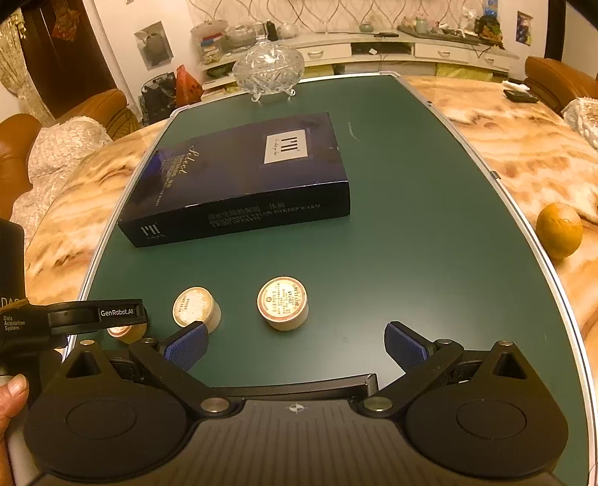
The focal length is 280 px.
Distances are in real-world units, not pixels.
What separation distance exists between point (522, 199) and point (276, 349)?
0.366 meters

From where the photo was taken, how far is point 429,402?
0.175ft

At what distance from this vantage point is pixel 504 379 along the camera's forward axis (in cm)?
5.5

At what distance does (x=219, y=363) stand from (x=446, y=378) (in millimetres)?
194

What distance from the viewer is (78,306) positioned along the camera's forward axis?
5.09 inches

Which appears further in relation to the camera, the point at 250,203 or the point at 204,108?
the point at 204,108

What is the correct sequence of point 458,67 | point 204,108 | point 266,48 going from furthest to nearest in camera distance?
point 458,67 > point 204,108 > point 266,48

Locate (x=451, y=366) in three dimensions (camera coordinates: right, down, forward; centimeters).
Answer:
(4.7, 3.3, 7.1)

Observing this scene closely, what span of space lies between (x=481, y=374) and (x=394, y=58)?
2007 mm

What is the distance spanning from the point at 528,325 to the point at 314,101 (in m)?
0.505

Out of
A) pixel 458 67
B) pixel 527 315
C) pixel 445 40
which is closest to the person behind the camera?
pixel 527 315

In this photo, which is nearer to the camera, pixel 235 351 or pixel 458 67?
pixel 235 351

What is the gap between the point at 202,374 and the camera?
0.216 metres

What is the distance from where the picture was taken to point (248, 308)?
0.247 m

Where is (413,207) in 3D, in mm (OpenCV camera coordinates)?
(129, -55, 286)

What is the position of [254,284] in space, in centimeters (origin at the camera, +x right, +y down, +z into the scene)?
(-3.9, 2.6, 26.1)

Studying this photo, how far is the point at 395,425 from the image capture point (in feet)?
0.158

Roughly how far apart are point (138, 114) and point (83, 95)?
62.4 cm

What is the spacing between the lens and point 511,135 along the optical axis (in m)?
0.376

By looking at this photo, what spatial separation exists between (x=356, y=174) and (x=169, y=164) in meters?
0.247

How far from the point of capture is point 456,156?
32.8 centimetres

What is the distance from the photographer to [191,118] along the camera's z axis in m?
0.545

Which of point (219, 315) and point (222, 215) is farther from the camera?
point (222, 215)
